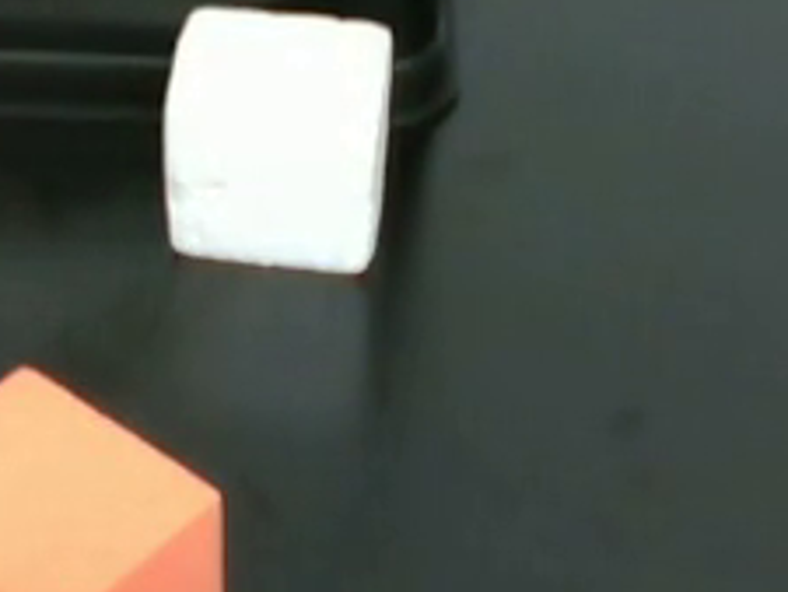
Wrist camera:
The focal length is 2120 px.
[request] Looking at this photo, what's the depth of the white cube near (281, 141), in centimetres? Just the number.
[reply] 38.1
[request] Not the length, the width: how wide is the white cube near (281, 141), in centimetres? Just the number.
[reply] 4.0
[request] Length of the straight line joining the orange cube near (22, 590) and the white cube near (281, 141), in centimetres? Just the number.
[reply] 12.4
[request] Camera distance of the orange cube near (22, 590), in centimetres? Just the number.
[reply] 27.7
